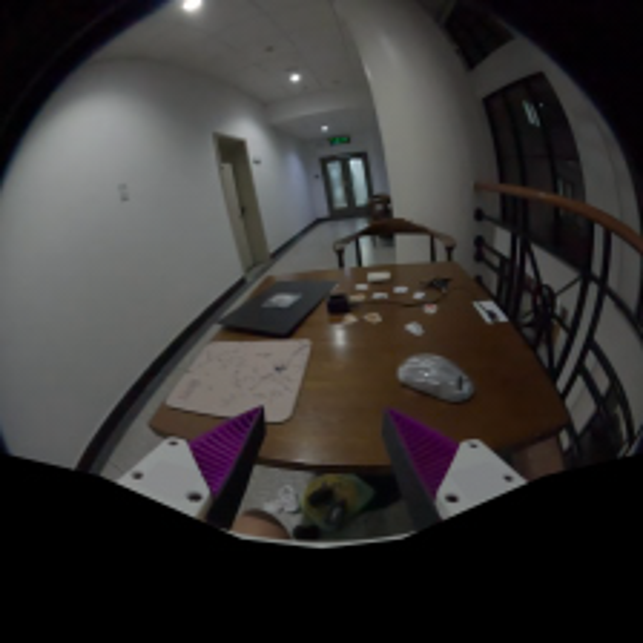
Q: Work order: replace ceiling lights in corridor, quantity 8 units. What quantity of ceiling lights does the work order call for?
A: 8 units
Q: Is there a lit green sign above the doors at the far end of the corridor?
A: Yes, there is.
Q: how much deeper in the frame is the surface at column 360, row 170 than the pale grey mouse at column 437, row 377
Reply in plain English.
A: From the viewpoint, the surface at column 360, row 170 is farther than the pale grey mouse at column 437, row 377 by approximately 5741 mm.
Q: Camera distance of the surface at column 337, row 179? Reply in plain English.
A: The camera sees the surface at column 337, row 179 at a depth of 6307 mm.
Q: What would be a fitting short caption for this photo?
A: Cluttered wooden table in a hallway
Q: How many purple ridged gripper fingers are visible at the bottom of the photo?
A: There are two purple gripper fingers.
